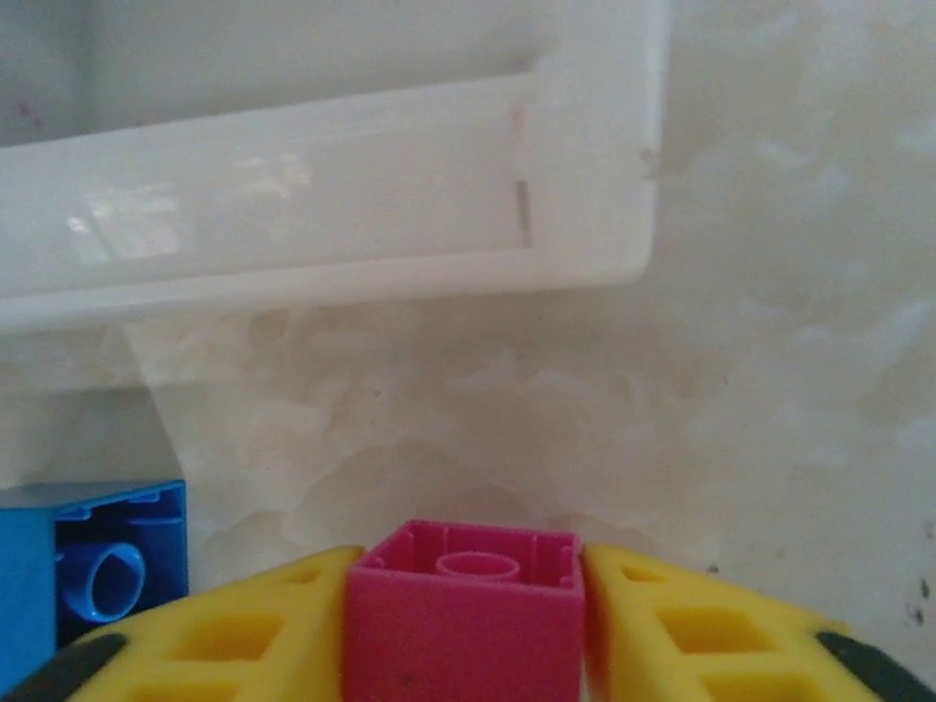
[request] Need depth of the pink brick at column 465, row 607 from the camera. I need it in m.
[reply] 0.075 m
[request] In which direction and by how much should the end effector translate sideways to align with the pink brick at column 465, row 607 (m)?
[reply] 0.001 m to the left
